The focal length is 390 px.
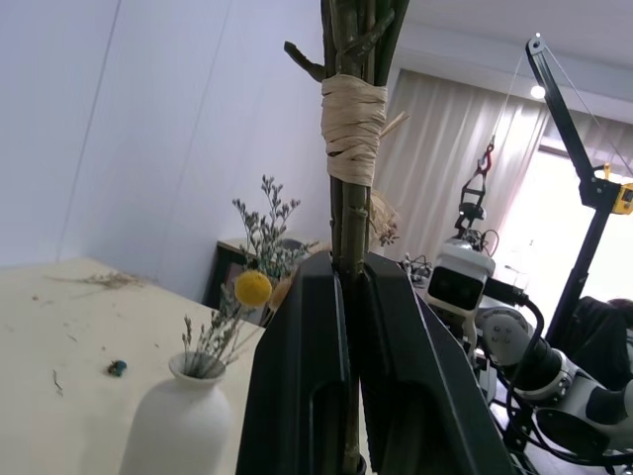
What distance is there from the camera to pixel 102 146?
83.7 cm

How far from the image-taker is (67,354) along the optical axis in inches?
20.35

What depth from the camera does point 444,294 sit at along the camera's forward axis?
313mm

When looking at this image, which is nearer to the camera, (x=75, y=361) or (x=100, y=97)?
(x=75, y=361)

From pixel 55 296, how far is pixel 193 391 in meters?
0.501

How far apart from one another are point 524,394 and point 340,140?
0.410 metres

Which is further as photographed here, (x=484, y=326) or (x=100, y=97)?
(x=100, y=97)

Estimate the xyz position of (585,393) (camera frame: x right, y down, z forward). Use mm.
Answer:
(261, 150, 374)

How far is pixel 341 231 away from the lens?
0.270 feet

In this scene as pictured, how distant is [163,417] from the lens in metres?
0.299

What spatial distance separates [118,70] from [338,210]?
2.972 feet

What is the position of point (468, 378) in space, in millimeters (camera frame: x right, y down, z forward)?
(24, 22, 61)

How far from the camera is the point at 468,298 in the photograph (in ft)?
1.004

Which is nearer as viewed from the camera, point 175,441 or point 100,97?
point 175,441

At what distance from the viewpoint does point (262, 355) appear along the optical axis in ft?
0.217

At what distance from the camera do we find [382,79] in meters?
0.082

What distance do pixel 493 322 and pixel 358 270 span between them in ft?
1.128
